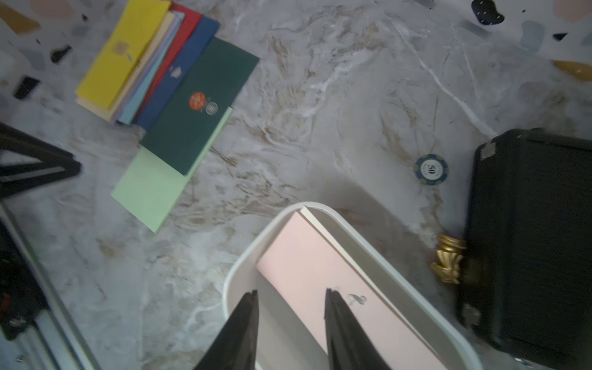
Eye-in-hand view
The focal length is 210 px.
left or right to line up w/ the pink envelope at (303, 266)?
Right
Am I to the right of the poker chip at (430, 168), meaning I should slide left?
No
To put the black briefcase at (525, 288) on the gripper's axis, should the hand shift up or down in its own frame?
Down
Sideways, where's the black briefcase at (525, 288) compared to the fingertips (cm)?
Right 21.2 cm
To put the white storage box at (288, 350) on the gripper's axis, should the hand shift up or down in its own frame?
Down
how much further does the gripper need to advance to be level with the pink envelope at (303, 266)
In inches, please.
~4.1 in
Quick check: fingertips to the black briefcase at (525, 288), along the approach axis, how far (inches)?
~2.7 in
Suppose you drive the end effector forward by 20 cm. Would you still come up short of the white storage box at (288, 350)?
No
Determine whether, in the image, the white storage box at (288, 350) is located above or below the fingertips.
Below
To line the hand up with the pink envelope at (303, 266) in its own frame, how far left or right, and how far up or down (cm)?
Right 1.1 cm, down 8.9 cm
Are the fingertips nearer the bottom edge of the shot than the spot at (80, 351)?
No
